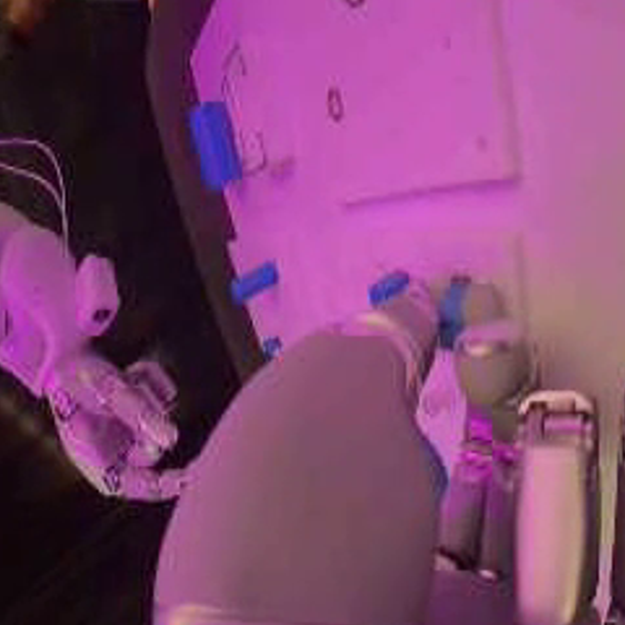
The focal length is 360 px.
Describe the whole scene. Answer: Under strong pink-purple light, pale robotic parts reach over a light-coloured surface with several small blue pieces on it. A mechanical hand with thin cables is on the left against a dark background, and a large rounded grey part fills the lower middle. The image is somewhat blurry.
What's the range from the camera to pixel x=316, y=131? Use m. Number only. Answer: 0.190
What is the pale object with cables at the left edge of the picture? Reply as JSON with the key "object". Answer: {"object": "robotic hand"}
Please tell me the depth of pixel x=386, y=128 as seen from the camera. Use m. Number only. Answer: 0.143
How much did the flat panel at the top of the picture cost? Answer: Can't tell from the photo.
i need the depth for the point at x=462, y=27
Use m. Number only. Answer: 0.098
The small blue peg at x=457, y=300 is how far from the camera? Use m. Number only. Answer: 0.125
